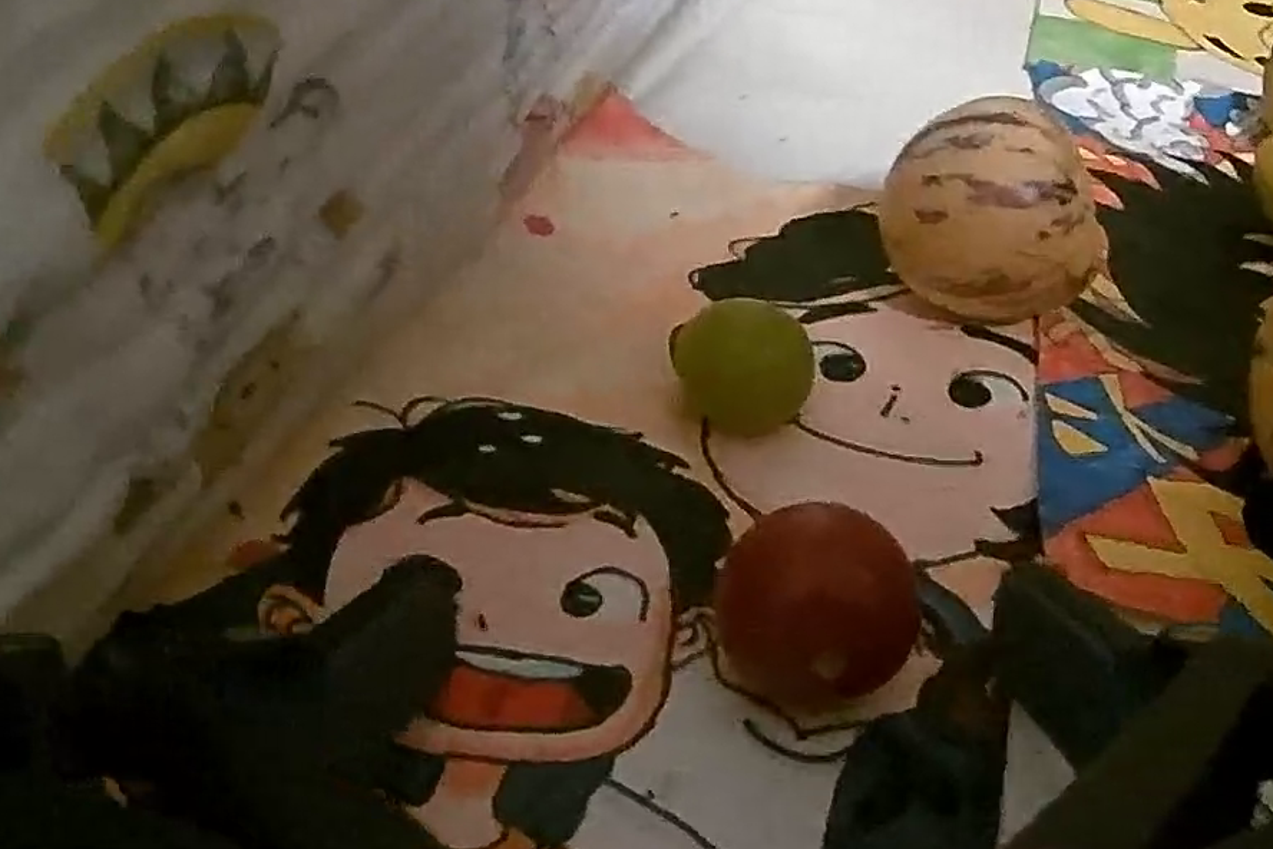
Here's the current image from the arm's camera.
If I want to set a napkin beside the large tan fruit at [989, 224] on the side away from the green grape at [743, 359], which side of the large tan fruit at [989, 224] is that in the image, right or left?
Right.
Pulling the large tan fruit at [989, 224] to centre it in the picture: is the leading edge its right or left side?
Left.
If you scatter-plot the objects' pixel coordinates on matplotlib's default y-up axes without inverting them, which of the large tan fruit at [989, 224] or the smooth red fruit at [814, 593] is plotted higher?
The smooth red fruit.
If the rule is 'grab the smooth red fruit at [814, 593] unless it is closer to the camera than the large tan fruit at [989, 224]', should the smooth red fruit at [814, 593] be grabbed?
No.
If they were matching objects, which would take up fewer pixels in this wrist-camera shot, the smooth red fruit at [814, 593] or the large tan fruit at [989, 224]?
The large tan fruit.
